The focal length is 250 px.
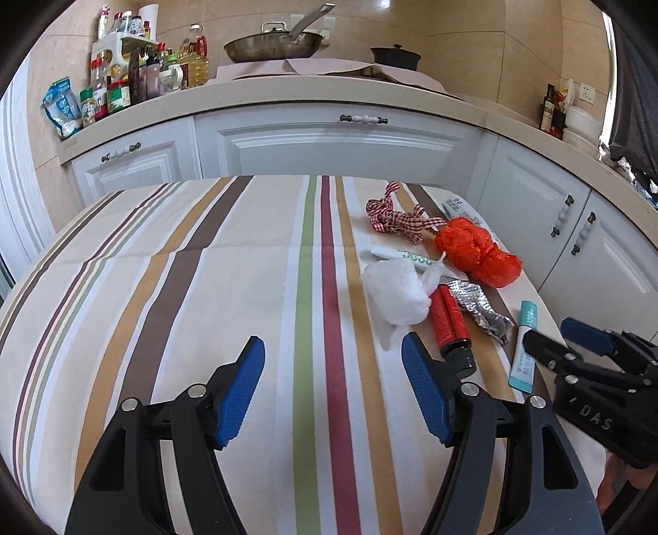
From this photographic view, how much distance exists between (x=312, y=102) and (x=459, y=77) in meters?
0.739

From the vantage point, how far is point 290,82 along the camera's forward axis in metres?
0.411

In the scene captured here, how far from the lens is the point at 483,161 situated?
2.098 feet

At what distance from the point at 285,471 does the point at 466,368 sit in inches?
4.75

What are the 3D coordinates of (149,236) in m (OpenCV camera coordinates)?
(-0.227, -0.049, 0.249)

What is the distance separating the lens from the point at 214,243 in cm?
24.1

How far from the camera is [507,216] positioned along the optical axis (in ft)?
1.974

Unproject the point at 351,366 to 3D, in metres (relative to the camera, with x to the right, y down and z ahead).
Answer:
(0.012, 0.057, 0.151)

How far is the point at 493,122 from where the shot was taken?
1.723ft

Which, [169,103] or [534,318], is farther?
[169,103]

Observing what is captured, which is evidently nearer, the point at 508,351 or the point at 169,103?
the point at 508,351

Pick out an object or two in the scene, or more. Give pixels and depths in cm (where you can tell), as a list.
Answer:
- striped tablecloth (206,288): 19.3 cm
- checked ribbon (394,217): 25.6 cm
- black cap (460,361): 13.6 cm
- white crumpled wad (394,290): 15.8 cm
- teal sachet (523,368): 14.2 cm
- pan (279,41)

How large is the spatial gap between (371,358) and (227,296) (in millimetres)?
119

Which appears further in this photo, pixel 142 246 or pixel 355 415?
pixel 142 246

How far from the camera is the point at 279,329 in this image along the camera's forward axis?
17.0 cm

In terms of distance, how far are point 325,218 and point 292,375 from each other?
19.0 cm

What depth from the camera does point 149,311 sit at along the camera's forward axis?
169 mm

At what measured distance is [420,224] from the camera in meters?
0.235
